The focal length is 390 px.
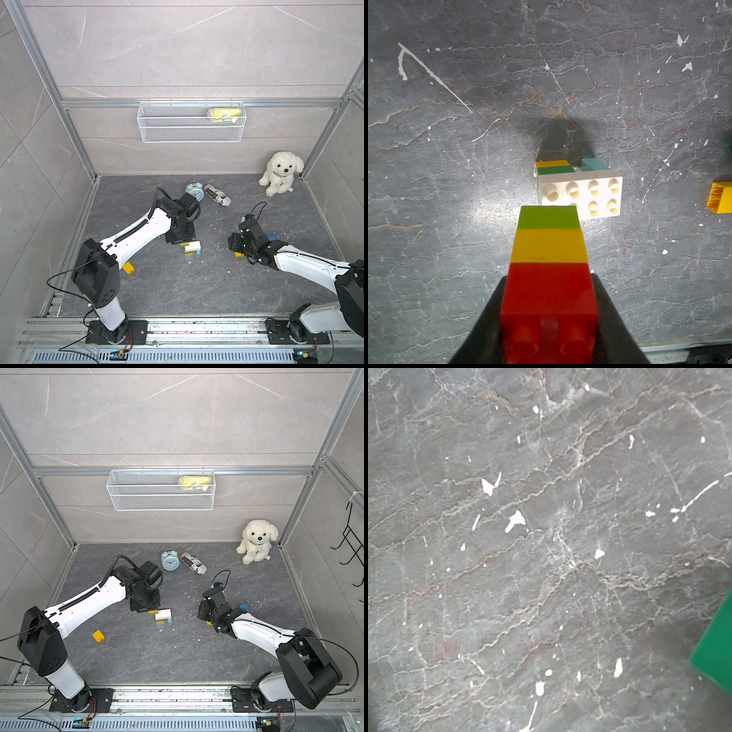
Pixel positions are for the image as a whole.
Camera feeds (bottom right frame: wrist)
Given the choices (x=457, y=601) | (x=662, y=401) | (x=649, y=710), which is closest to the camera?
(x=649, y=710)

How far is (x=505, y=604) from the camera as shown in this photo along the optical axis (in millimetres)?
186

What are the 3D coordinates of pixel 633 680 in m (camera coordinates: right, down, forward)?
(0.033, 0.048, 0.150)

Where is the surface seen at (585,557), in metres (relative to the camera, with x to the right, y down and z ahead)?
(0.016, 0.003, 0.171)

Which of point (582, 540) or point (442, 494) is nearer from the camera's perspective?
point (582, 540)

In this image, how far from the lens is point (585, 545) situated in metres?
0.172

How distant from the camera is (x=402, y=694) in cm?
20.6

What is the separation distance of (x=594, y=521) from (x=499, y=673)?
0.249 feet

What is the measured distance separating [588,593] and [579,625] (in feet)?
0.043

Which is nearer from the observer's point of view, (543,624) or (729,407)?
(729,407)

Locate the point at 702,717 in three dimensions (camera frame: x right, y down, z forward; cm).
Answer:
(5.6, 5.8, 13.5)

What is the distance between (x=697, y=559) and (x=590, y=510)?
2.02 inches

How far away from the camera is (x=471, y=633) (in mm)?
193

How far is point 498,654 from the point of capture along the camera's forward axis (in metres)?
0.183

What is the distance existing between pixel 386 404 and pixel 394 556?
0.085 meters

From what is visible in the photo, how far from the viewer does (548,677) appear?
16.9 cm

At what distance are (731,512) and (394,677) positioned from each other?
175 mm

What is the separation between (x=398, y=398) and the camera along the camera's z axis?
24.7 centimetres

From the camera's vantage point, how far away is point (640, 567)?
158 millimetres

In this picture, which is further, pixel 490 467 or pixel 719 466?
pixel 490 467

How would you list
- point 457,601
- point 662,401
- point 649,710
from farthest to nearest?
point 457,601 → point 662,401 → point 649,710

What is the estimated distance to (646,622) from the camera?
0.152 m

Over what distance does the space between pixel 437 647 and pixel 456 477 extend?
0.080 metres
